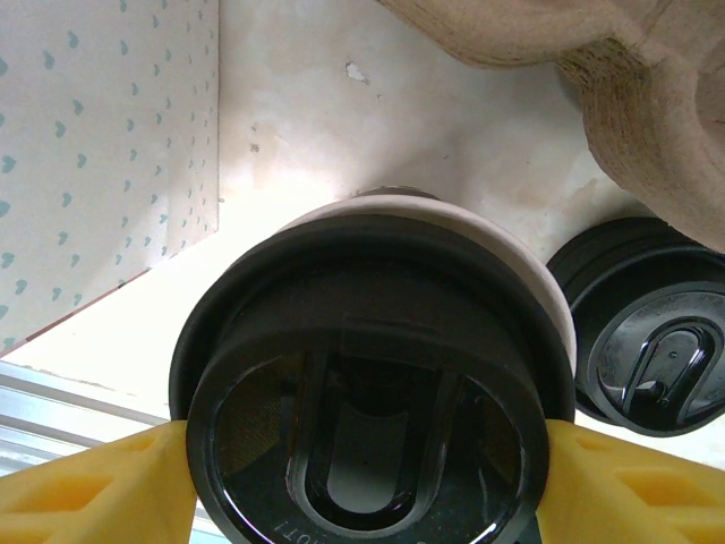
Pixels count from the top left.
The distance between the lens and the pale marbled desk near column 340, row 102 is 0.192 metres.
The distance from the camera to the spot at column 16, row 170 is 0.091 metres.
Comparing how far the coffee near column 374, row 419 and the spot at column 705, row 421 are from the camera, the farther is the spot at column 705, row 421.
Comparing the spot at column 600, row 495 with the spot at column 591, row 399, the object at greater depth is the spot at column 591, row 399.
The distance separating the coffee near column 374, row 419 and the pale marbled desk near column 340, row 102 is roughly 0.151 metres.
